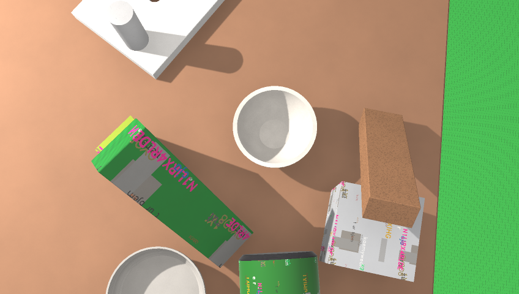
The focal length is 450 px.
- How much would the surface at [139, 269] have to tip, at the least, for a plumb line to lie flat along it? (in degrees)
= 90
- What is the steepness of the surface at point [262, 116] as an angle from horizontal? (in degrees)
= 42
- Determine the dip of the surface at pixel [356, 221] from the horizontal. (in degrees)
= 0
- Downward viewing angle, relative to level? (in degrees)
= 78
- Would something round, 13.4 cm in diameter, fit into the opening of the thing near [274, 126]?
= no
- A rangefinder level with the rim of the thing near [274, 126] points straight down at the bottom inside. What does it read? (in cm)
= 3.3
